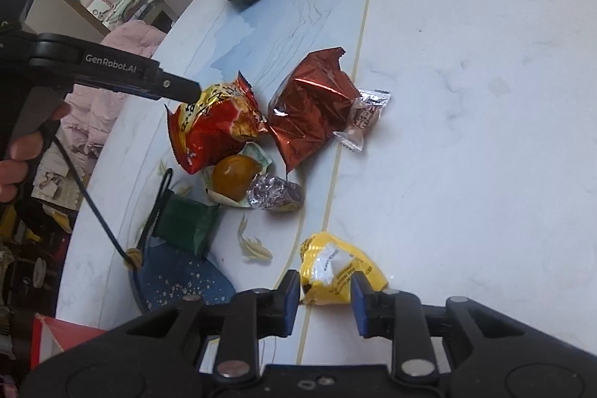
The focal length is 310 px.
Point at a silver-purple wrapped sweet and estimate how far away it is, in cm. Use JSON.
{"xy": [275, 193], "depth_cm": 22.5}
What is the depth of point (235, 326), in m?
0.075
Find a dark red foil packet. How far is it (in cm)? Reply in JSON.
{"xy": [311, 112], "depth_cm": 23.2}
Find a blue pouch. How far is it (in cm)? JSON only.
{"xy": [183, 281], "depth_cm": 27.1}
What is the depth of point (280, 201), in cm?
22.6
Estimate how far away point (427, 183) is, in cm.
21.4
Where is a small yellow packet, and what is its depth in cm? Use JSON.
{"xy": [337, 268], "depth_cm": 13.6}
